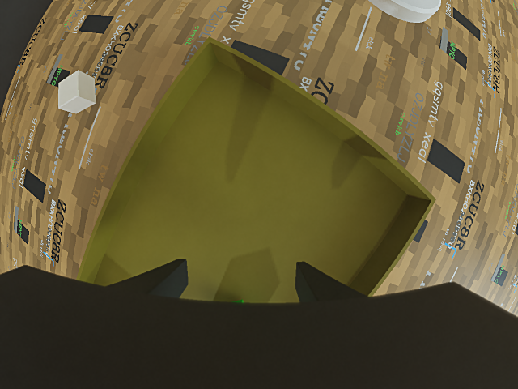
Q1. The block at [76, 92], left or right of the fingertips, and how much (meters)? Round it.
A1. left 0.13

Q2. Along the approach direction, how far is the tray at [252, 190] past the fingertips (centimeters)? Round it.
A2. 3

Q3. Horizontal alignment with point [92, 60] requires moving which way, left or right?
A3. left

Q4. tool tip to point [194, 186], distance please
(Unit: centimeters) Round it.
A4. 7

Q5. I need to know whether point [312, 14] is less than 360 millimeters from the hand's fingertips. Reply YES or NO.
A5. YES

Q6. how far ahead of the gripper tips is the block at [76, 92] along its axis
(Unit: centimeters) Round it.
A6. 1

